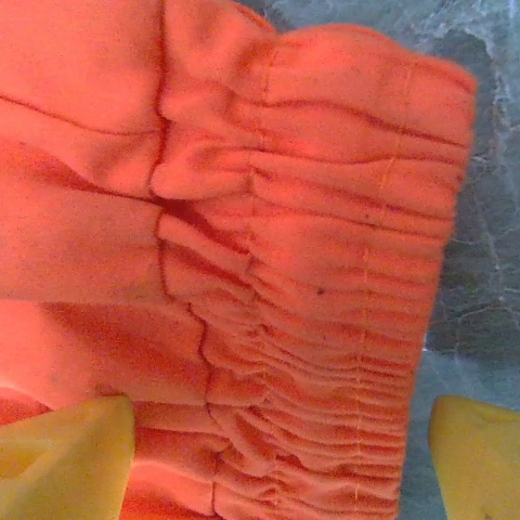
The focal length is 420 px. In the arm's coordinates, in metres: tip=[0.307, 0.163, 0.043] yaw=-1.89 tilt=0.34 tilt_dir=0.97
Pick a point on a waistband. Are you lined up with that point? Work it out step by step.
Waistband: pixel (341, 272)
Spot straight below the gripper: (282, 415)
Error right in the picture ≈ 0.011 m
Error up in the picture ≈ 0.035 m
Picture right, in the arm's axes = (cos(yaw), sin(yaw)) = (cos(-1.89), sin(-1.89)) = (-0.314, -0.949)
Picture up, in the arm's axes = (-sin(yaw), cos(yaw)) = (0.949, -0.314)
Move = error right · picture right + error up · picture up = 0.011 · (-0.314, -0.949) + 0.035 · (0.949, -0.314) = (0.030, -0.021) m
Target = tip + move = (0.307, 0.163) + (0.030, -0.021) = (0.337, 0.142) m
Distance to move = √(0.030² + (-0.021)²) = 0.037 m
Lined up (within 0.02 m)? 0.037 ≥ 0.02, so no
